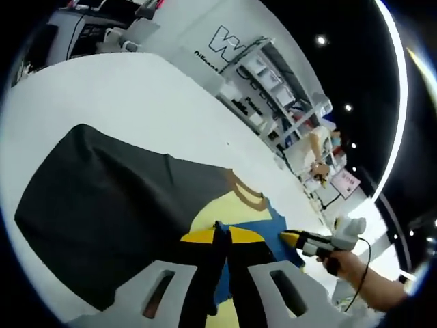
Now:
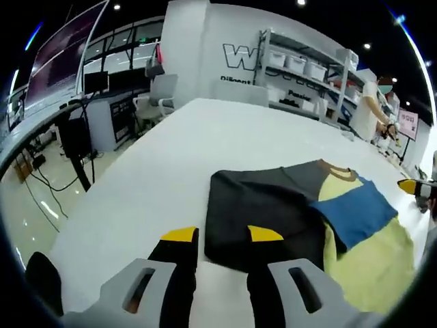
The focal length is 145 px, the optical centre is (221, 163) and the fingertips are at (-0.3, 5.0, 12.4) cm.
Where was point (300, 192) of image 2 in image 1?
[162, 198]
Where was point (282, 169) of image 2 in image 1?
[167, 157]
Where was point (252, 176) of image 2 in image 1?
[117, 149]
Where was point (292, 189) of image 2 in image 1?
[153, 189]
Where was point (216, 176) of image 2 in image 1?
[75, 129]
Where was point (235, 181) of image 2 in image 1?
[88, 143]
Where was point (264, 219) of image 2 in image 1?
[88, 214]
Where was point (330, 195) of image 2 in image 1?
[215, 218]
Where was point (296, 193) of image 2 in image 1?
[152, 196]
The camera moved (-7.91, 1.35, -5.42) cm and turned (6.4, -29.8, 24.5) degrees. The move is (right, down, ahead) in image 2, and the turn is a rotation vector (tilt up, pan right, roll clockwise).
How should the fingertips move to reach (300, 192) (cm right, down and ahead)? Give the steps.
In image 1: (162, 198)
Lens distortion: too large to triangulate
Estimated depth ~ 18.3 cm
Right of the camera ~ 11.3 cm
Down from the camera ~ 4.1 cm
Offset = (right, down, depth) - fingertips = (11.3, 4.1, 18.3) - (-0.3, 5.0, 12.4) = (11.6, -0.9, 5.9) cm
Would the fingertips close on that exact spot? no
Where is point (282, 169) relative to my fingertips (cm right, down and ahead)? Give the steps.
In image 1: (167, 157)
Lens distortion: too large to triangulate
Estimated depth ~ 25.5 cm
Right of the camera ~ 11.3 cm
Down from the camera ~ 1.0 cm
Offset = (right, down, depth) - fingertips = (11.3, 1.0, 25.5) - (-0.3, 5.0, 12.4) = (11.6, -4.0, 13.1) cm
Would the fingertips close on that exact spot? no
